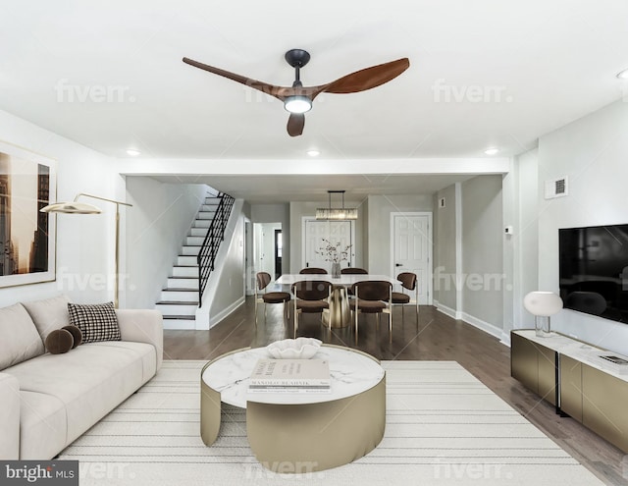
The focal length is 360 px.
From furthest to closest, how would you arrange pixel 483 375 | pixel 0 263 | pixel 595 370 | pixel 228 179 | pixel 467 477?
pixel 228 179 > pixel 483 375 > pixel 0 263 > pixel 595 370 > pixel 467 477

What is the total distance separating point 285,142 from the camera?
397cm

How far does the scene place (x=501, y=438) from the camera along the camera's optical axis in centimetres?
236

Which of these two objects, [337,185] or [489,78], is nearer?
[489,78]

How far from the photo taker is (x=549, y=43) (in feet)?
6.67

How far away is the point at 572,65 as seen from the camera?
2.27 metres

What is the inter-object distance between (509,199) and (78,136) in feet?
16.4

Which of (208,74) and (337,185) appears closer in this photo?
(208,74)

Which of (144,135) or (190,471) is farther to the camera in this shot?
(144,135)

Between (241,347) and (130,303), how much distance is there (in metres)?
1.71

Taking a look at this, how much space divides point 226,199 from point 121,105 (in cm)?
514

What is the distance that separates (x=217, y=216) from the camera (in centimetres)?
765

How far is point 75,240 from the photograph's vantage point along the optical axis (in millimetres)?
3912

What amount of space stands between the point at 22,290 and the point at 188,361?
5.51 ft

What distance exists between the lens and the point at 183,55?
216cm

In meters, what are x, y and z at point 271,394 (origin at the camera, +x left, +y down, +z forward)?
(0.24, 0.86, 2.05)

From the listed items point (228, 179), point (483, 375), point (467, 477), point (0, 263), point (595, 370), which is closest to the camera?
point (467, 477)

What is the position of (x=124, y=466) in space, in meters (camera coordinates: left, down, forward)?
(1.08, 1.28, 2.06)

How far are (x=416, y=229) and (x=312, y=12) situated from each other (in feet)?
21.1

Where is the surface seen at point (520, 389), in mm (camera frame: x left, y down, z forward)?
(-1796, 1271, 3146)

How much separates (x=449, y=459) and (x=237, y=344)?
3.13 m

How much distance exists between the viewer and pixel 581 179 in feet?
10.3

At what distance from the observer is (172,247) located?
642 cm
